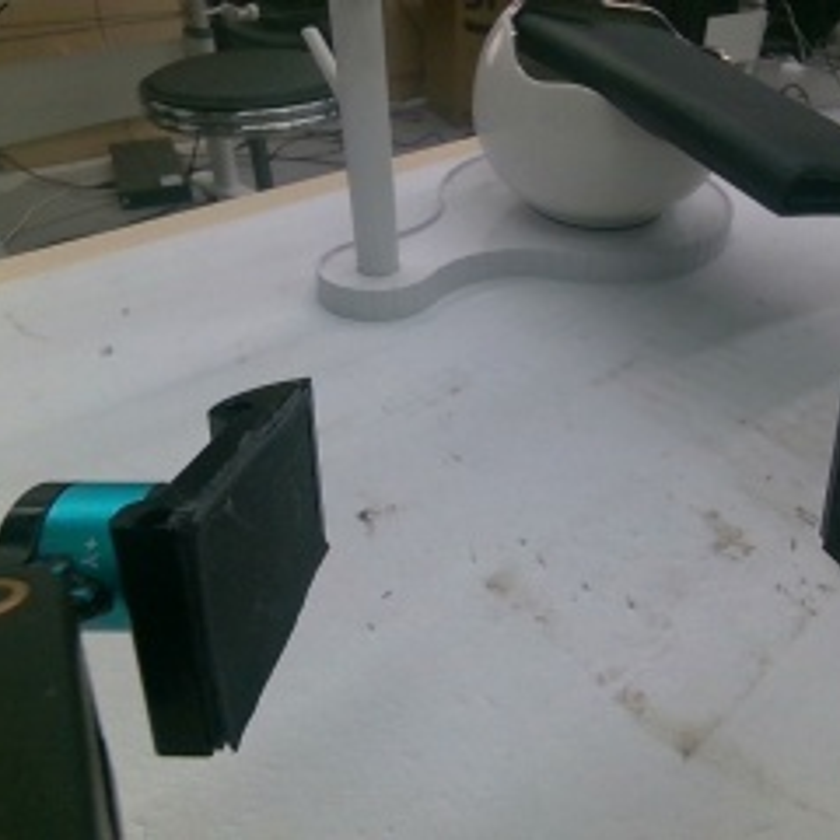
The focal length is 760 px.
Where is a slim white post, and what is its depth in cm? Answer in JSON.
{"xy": [362, 85], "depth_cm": 30.5}
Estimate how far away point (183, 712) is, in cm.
7.6
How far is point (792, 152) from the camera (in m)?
0.284
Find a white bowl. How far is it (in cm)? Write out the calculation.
Location: (575, 159)
Edges: (476, 76), (655, 216)
Apparent size = sqrt((655 - 476)^2 + (216 - 76)^2) = 227 px
True size: about 11.2 cm
Distance from the camera = focal length * true size / apparent size = 760 * 11.2 / 227 = 37.5 cm
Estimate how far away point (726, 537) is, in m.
0.245
